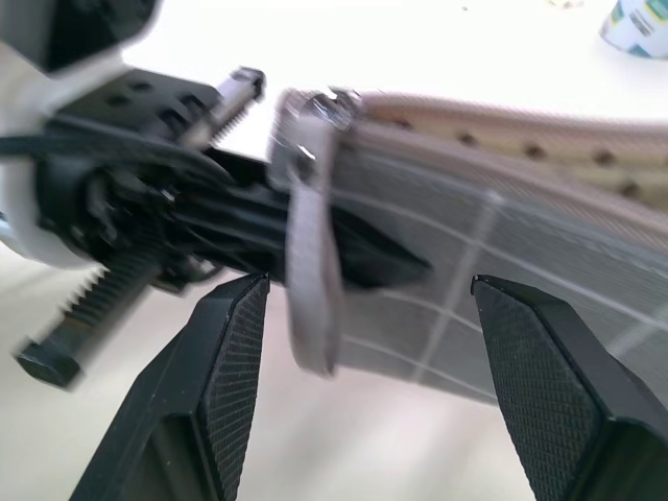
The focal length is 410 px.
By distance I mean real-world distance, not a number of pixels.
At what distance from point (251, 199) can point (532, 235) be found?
7.5cm

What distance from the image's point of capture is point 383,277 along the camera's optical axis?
0.123m

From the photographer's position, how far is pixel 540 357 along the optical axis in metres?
0.070

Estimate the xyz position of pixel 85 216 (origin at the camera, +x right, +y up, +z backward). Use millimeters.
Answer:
(-67, 9, -112)

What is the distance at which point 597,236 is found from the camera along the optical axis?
3.93 inches

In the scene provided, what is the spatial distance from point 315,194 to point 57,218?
0.246ft

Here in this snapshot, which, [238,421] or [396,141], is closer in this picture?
[238,421]

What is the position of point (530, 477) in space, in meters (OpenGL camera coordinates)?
(0.036, -0.040, -0.073)

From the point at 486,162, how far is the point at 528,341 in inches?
1.81

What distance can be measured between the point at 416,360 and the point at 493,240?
2.59 inches

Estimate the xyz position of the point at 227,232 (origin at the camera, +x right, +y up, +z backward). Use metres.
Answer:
(-0.028, 0.005, -0.113)

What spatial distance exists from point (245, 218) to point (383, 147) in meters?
0.041

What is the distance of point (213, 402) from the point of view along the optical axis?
0.061 metres

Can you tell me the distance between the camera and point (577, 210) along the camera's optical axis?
9.8 centimetres

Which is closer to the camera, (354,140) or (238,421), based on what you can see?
(238,421)

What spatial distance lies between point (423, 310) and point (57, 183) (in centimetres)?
11.4

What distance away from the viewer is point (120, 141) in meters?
0.100

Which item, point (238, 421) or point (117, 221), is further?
point (117, 221)

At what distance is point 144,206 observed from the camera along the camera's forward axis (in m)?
0.114

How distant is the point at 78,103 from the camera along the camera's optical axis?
0.109m

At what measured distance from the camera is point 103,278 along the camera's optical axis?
0.110m
